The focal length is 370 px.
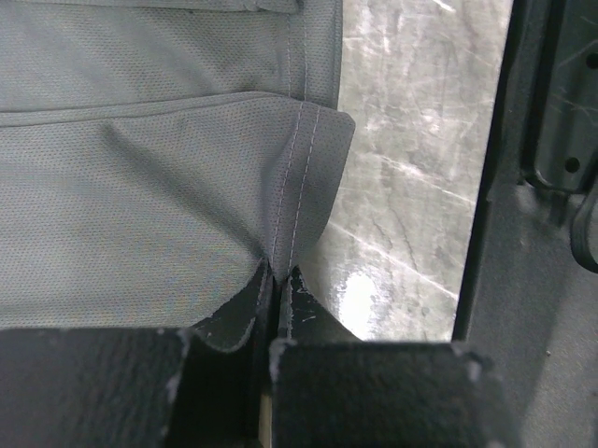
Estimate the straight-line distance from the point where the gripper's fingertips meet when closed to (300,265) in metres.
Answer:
0.009

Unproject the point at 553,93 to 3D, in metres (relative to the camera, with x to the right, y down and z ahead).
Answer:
(0.100, -0.052, 0.142)

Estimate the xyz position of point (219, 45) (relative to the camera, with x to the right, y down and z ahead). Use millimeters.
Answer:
(-31, -72, 145)

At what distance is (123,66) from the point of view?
0.471 feet

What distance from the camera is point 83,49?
142mm

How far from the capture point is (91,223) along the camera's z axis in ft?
0.479

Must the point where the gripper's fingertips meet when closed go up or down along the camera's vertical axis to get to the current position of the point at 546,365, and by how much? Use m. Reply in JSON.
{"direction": "down", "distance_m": 0.043}

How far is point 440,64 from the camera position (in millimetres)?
149

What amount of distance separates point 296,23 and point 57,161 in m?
0.109

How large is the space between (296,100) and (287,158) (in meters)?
0.024

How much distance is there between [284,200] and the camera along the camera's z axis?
5.54 inches

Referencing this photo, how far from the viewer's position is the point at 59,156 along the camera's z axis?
14.2 centimetres

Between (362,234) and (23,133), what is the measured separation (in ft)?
0.461

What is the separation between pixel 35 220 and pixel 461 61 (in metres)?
0.184

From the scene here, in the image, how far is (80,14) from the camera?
141 millimetres

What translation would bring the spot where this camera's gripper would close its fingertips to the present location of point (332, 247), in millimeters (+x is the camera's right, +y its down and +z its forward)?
(20, -9, 5)

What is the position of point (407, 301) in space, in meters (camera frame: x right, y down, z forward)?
(0.047, 0.032, 0.157)

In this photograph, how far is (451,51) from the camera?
0.148m

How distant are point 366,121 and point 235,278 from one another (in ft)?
0.277

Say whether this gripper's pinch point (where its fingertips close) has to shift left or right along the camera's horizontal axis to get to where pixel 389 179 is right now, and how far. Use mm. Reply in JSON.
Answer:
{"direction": "right", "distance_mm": 44}

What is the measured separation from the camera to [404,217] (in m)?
0.154

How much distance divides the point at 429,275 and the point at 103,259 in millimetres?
136
